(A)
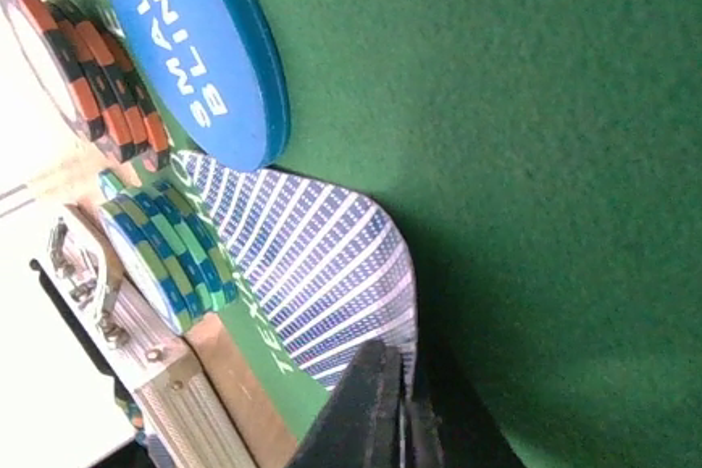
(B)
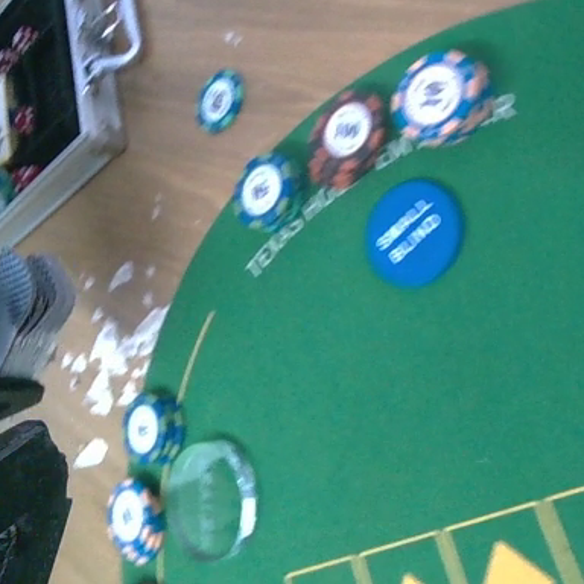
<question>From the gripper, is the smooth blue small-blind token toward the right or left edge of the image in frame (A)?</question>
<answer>left</answer>
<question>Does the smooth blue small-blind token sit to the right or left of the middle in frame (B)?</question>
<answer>right</answer>
